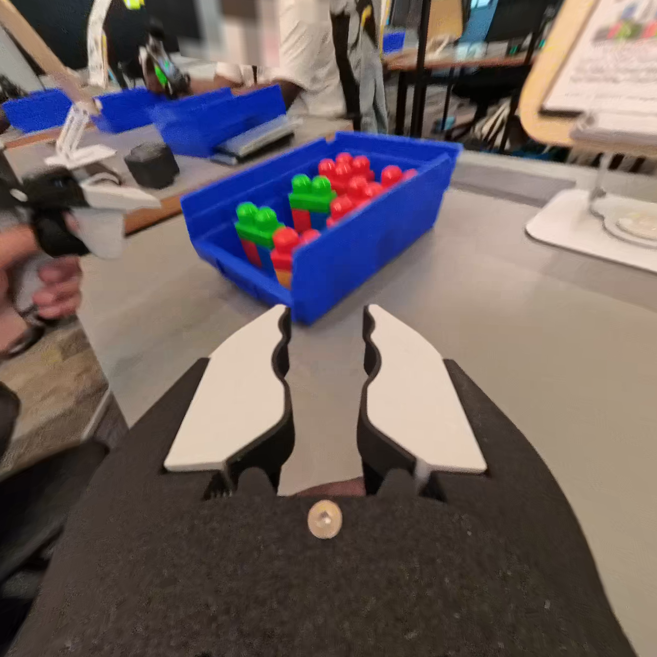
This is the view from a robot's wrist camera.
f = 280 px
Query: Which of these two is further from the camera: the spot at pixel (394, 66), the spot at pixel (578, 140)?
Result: The spot at pixel (394, 66)
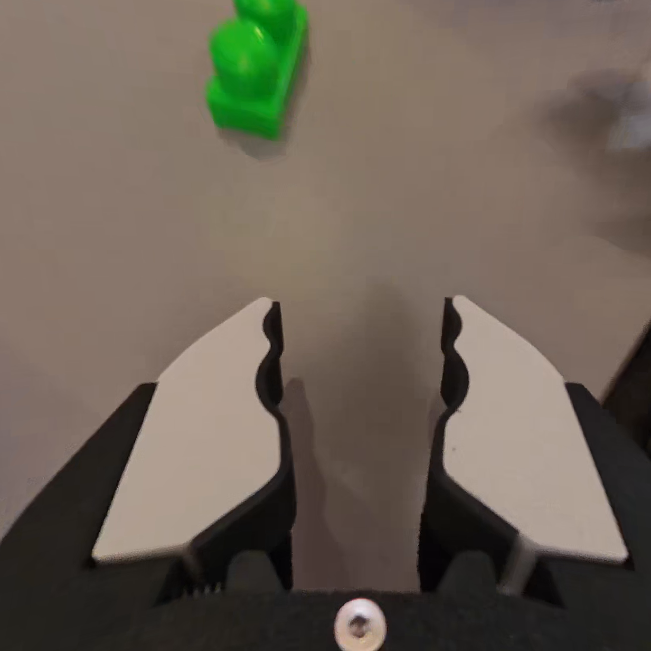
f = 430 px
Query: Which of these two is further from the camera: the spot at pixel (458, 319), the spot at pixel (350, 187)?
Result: The spot at pixel (350, 187)
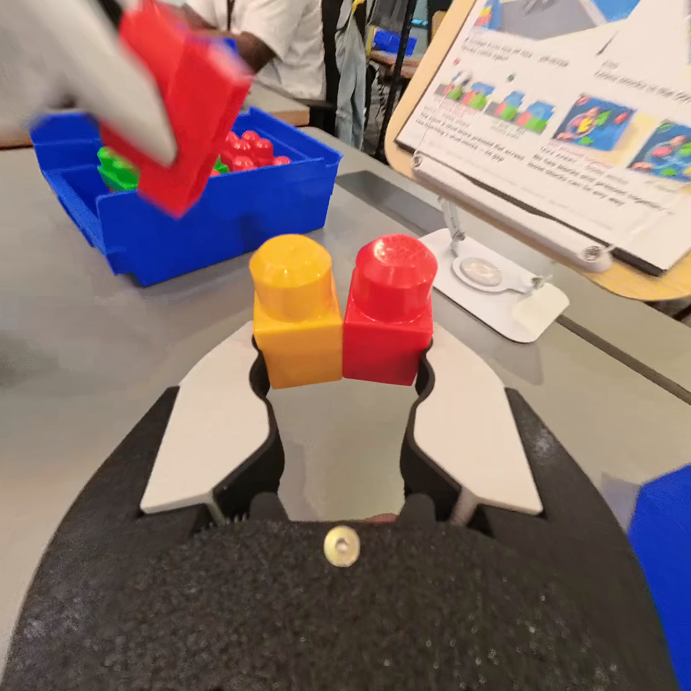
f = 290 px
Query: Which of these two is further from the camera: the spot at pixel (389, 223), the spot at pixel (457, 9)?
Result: The spot at pixel (389, 223)
